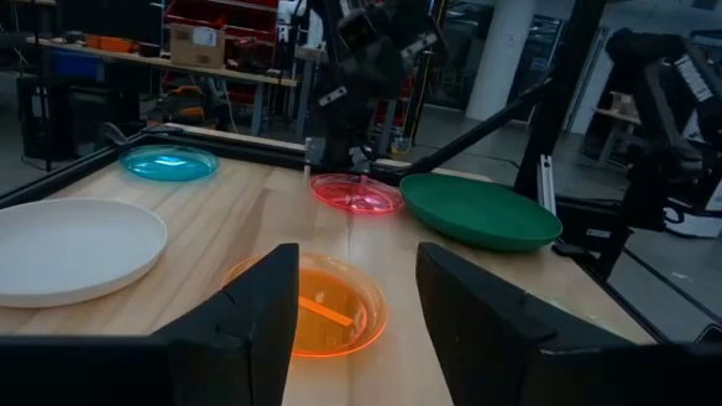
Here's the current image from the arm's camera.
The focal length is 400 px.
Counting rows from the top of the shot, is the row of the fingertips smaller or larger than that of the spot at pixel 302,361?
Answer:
smaller
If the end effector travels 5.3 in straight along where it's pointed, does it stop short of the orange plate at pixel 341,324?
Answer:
yes
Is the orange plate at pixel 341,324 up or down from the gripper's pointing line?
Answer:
down
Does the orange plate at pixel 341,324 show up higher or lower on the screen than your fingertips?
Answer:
lower
